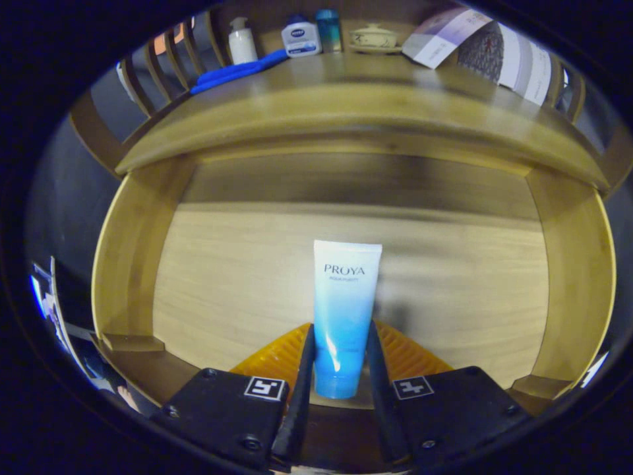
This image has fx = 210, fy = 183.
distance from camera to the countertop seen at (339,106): 4.0in
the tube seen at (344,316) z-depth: 4.6in
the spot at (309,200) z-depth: 8.2in
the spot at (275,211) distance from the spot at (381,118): 5.8in
